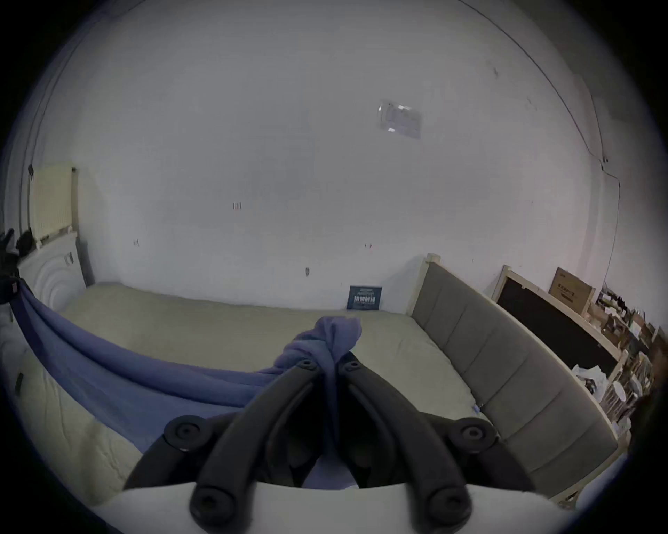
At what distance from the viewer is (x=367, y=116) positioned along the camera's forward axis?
2.221 feet

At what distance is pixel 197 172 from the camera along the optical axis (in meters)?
0.656

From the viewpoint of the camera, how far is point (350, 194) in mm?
803

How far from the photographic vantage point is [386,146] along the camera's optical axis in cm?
73.8

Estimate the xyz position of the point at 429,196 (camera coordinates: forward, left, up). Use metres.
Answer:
(0.855, -0.464, 0.345)

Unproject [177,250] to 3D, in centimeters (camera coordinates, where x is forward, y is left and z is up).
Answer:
(75.7, 75.7, 8.1)

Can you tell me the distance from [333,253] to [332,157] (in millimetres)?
419

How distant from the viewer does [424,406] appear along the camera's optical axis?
18.27 inches

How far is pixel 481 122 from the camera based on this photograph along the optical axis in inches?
27.95

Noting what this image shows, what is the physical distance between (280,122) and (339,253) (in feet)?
2.070

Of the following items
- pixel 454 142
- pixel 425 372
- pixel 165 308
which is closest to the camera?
pixel 425 372

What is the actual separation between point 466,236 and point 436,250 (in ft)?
0.766

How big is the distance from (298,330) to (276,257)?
0.332 m

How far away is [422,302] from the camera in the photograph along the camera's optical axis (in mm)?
920

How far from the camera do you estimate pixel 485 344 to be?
501 mm

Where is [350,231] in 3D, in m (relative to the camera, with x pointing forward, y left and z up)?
(0.868, -0.075, 0.160)

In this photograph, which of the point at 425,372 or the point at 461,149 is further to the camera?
the point at 461,149

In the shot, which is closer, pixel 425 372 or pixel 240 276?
pixel 425 372

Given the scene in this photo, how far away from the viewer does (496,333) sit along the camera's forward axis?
1.548 ft

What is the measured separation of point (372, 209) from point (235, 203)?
0.597 metres

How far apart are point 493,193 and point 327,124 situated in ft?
3.395

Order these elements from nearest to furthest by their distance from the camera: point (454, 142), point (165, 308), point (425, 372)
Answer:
point (425, 372), point (165, 308), point (454, 142)

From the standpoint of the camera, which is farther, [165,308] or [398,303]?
[398,303]
